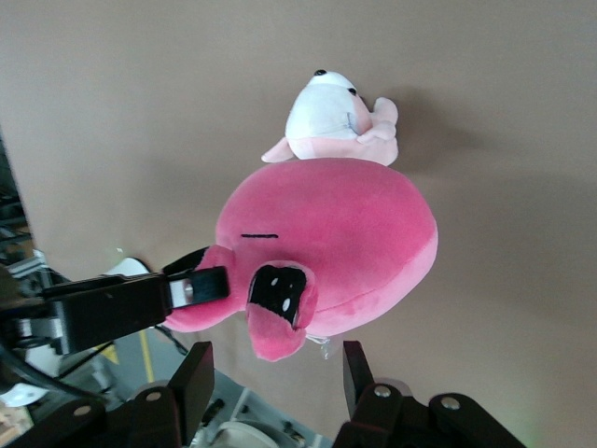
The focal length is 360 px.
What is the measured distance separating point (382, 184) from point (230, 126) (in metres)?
0.511

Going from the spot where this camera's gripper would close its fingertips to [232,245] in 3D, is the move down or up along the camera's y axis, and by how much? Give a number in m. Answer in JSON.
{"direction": "up", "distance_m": 0.046}

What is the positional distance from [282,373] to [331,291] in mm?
724

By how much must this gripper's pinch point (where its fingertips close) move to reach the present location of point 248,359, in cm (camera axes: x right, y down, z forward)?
(-12.4, 28.6, 76.4)

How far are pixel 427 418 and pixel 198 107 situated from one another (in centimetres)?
71.9

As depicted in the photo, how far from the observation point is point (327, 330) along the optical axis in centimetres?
25.4

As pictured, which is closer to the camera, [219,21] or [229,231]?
[229,231]

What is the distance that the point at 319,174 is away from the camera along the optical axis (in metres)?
0.253

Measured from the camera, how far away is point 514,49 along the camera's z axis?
42.2 cm

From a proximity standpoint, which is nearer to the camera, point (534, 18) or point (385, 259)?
point (385, 259)

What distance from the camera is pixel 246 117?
0.661 meters

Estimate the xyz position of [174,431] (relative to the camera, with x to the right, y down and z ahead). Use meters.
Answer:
(-0.032, 0.052, 0.090)

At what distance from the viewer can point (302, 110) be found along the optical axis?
41.0 centimetres

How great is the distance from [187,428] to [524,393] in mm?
620

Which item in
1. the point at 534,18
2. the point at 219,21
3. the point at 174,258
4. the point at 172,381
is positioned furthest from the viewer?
the point at 174,258

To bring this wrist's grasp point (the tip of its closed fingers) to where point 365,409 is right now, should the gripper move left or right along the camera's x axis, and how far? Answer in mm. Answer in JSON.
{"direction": "right", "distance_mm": 29}

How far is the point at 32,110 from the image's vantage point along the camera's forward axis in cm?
107.3

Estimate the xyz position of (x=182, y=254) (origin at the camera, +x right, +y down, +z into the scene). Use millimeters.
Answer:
(-301, 73, 916)

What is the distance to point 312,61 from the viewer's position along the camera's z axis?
55.6cm

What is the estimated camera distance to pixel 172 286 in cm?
22.9

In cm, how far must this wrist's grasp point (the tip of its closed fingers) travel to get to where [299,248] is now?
7.6

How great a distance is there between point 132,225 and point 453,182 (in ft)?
2.743

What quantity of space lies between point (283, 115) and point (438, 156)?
26.7 centimetres

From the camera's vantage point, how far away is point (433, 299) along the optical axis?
1.936 feet

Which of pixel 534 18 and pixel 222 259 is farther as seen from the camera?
pixel 534 18

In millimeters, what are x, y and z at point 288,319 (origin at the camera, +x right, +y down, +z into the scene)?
(-7, 52, 198)

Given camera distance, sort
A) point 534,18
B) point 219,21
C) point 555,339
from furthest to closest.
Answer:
point 219,21
point 555,339
point 534,18
